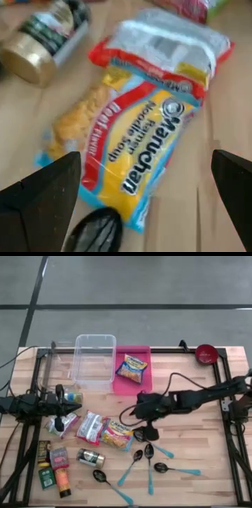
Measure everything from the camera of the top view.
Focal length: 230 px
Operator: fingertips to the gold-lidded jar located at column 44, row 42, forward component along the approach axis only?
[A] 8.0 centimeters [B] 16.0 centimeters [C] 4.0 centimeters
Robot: [B] 16.0 centimeters
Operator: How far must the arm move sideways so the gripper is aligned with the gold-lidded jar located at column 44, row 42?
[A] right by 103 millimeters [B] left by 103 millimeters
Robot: [B] left by 103 millimeters
